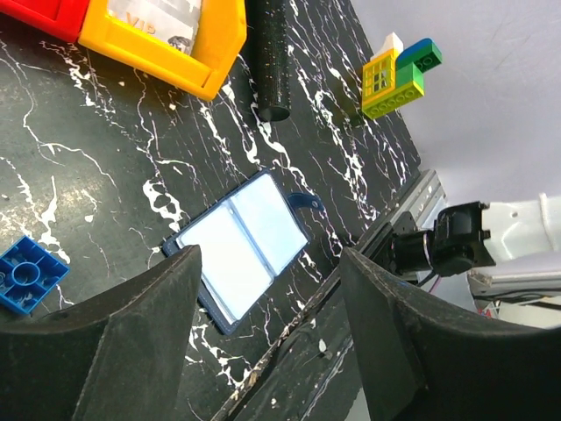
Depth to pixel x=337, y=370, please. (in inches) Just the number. 16.1
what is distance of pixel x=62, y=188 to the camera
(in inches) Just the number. 9.9
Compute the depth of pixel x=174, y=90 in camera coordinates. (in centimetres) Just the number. 33.9
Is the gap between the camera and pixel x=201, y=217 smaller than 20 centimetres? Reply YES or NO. NO
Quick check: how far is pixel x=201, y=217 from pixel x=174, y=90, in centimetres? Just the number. 13.0
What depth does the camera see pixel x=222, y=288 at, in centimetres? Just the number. 31.6
